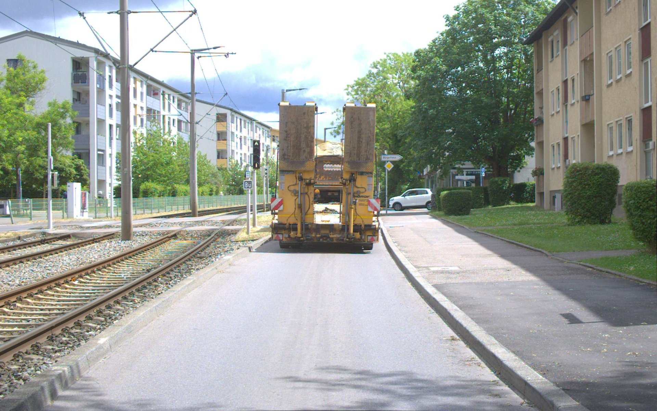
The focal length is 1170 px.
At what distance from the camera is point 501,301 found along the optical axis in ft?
47.3

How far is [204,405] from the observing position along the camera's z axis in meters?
8.00

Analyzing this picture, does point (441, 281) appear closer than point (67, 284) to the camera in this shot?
Yes

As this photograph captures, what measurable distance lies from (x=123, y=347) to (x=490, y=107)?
58.6m

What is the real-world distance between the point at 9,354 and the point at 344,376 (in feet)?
10.6

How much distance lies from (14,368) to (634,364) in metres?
5.25

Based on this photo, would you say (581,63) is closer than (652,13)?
No

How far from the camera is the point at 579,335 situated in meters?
11.1

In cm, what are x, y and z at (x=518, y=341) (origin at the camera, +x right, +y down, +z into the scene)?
(176, 128, 1076)

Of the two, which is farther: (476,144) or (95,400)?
(476,144)

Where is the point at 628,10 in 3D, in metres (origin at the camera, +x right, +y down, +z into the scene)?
(11.21, -7.03, 43.56)

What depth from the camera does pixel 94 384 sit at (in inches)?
347

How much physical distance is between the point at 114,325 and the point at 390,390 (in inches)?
188

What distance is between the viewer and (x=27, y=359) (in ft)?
35.7

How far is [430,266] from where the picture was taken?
2105 centimetres

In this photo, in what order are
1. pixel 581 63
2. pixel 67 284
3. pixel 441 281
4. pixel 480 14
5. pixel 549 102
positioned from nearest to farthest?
1. pixel 441 281
2. pixel 67 284
3. pixel 581 63
4. pixel 549 102
5. pixel 480 14

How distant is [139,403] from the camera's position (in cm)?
806

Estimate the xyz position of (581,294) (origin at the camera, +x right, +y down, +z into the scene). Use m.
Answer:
(3.23, 1.16, 14.81)

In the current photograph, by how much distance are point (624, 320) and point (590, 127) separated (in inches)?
1567

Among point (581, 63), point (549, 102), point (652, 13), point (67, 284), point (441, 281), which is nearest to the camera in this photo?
point (441, 281)

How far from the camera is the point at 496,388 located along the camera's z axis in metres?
8.93

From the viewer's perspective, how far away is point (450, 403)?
322 inches

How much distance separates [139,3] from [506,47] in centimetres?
3476
